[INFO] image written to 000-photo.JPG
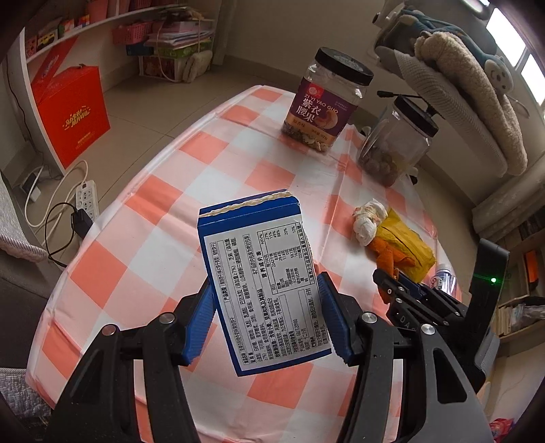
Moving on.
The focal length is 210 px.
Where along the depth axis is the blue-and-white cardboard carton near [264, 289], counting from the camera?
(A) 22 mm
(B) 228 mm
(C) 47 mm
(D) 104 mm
D
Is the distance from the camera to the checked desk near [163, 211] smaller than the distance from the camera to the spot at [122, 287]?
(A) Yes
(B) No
B
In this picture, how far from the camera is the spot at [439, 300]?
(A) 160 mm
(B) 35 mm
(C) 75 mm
A
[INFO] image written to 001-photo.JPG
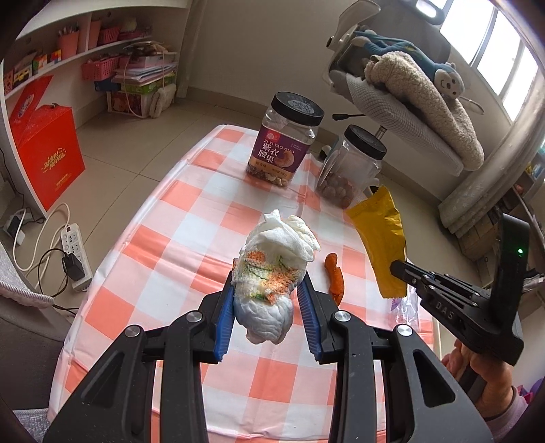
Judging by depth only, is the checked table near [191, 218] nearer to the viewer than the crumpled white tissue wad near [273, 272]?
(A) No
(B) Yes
A
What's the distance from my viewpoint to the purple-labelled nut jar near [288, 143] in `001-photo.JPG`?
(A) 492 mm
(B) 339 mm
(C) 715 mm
B
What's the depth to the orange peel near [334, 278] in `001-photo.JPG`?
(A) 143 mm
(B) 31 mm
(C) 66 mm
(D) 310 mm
D
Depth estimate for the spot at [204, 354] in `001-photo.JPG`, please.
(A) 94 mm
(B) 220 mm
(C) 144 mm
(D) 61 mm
D
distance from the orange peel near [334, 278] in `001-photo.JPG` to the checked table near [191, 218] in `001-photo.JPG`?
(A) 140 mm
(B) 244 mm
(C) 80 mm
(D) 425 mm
B
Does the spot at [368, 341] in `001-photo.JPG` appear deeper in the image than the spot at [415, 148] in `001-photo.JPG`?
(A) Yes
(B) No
B
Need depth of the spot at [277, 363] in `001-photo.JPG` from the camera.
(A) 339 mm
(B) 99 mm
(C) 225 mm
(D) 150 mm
C
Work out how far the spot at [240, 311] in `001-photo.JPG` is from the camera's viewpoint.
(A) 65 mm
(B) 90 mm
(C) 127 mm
B
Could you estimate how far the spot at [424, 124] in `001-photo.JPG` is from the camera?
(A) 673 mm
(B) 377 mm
B
